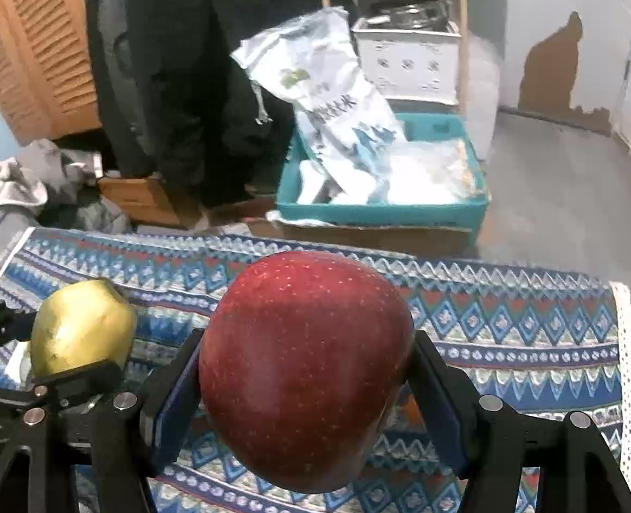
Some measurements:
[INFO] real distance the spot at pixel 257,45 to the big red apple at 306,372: 53.5 centimeters
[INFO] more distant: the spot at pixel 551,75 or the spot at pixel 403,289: the spot at pixel 551,75
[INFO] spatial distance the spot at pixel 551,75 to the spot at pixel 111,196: 189.5 centimeters
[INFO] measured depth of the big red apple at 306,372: 6.9 centimeters
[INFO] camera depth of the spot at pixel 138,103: 55.7 centimeters
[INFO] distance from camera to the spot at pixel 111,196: 99.9 centimeters
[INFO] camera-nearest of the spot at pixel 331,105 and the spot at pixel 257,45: the spot at pixel 257,45
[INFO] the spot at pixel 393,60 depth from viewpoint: 59.8 centimeters
